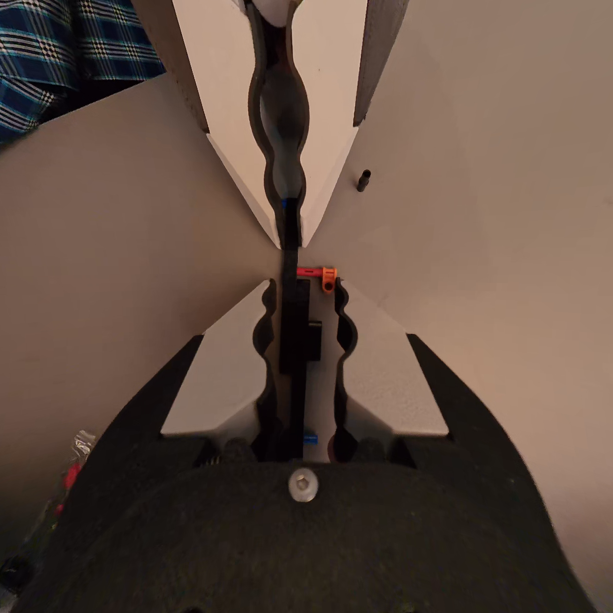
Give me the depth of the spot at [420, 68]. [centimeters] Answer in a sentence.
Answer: The depth of the spot at [420, 68] is 16.2 cm.
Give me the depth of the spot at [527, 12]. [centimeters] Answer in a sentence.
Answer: The depth of the spot at [527, 12] is 16.3 cm.
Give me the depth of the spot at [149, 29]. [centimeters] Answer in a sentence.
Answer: The depth of the spot at [149, 29] is 8.8 cm.
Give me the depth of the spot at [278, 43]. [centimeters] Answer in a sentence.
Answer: The depth of the spot at [278, 43] is 12.7 cm.
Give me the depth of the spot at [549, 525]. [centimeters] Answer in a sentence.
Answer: The depth of the spot at [549, 525] is 4.8 cm.
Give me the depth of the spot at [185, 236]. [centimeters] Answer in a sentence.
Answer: The depth of the spot at [185, 236] is 15.8 cm.
